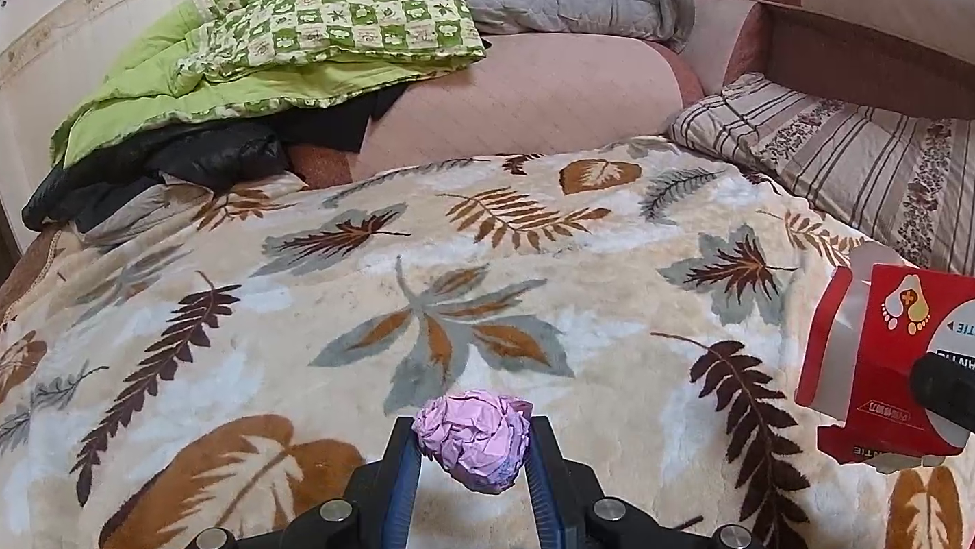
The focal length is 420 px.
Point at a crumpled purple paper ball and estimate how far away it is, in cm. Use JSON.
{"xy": [474, 438], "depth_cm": 10.5}
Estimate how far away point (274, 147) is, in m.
0.491
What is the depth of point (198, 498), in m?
0.154
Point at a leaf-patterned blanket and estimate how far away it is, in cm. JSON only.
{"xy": [271, 331], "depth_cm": 26.7}
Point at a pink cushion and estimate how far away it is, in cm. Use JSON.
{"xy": [517, 105], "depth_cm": 59.0}
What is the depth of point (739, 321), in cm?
25.7
